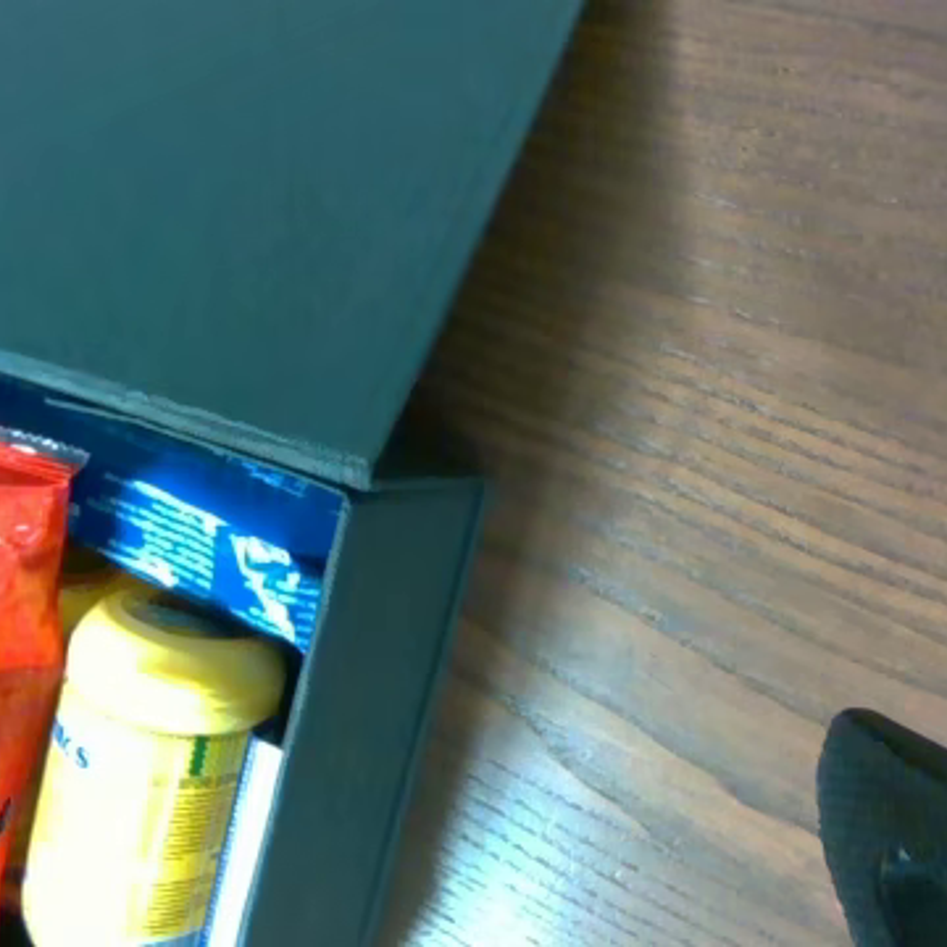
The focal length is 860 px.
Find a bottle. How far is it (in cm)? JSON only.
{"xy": [174, 679], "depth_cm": 20.8}
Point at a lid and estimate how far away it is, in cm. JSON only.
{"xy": [140, 198], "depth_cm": 19.7}
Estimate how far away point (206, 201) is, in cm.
19.1
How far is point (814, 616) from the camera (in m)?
0.199
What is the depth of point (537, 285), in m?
0.223
